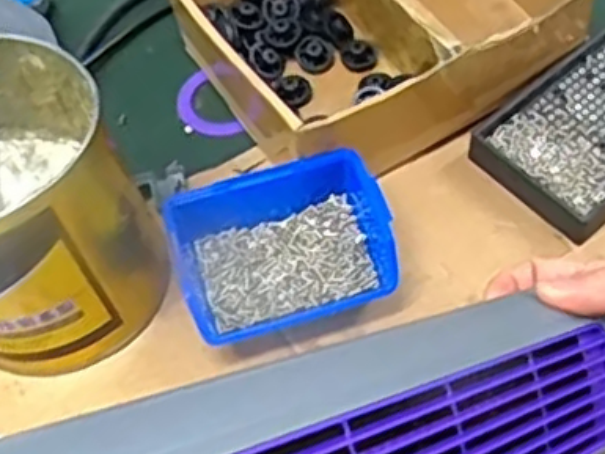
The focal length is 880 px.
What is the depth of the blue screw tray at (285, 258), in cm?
47.1
